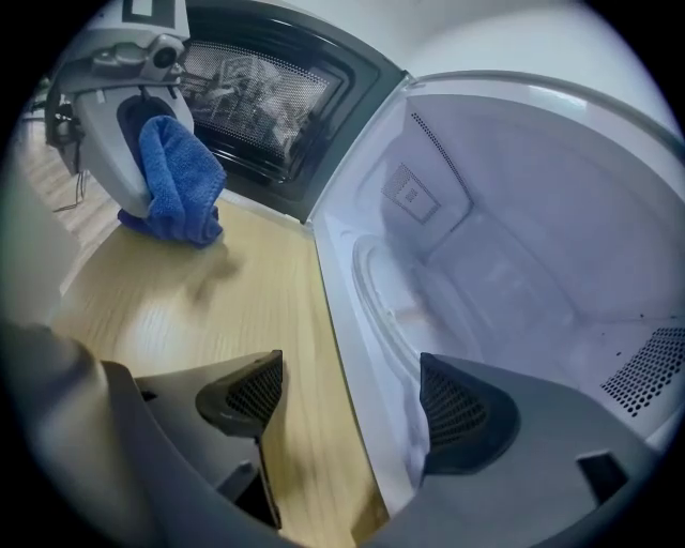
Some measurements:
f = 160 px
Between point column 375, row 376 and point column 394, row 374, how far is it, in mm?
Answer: 16 mm.
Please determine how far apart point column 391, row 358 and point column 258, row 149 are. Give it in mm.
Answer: 266 mm.
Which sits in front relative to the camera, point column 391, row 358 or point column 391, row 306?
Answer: Point column 391, row 358.
